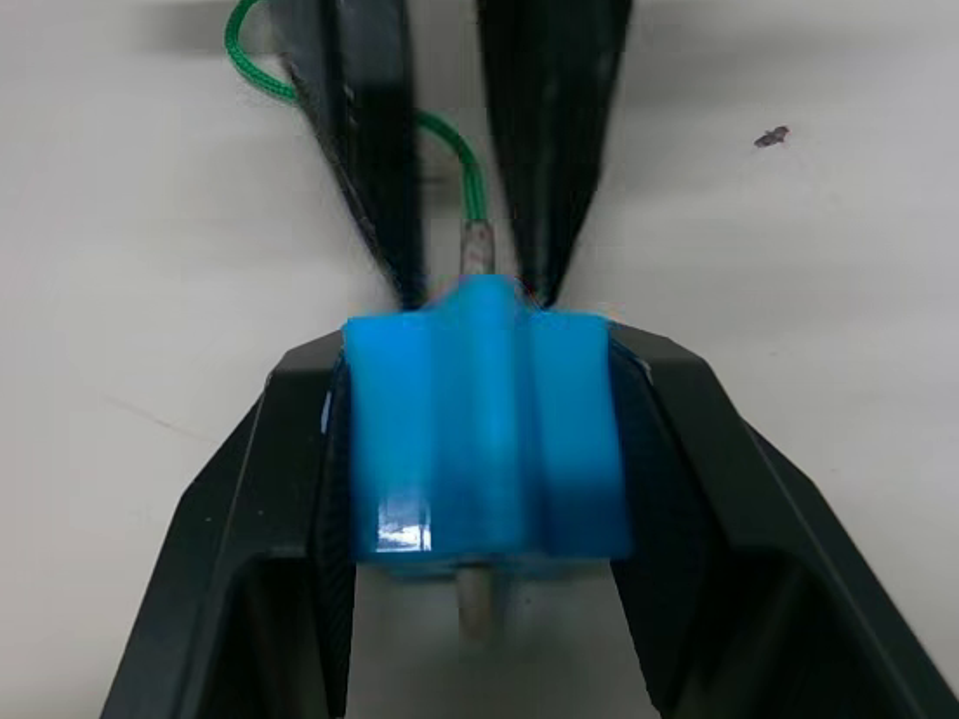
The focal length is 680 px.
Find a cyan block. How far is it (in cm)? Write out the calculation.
Pixel: (480, 433)
Edges: (354, 431), (616, 412)
Size in the image = √((616 - 354)² + (431 - 412)²) = 263 px
Physical size ≈ 2.9 cm
Depth = focal length × physical size / size in the image = 680 × 2.9 / 263 = 7.5 cm
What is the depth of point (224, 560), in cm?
5.9
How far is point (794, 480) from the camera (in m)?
0.06
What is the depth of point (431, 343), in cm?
8.0
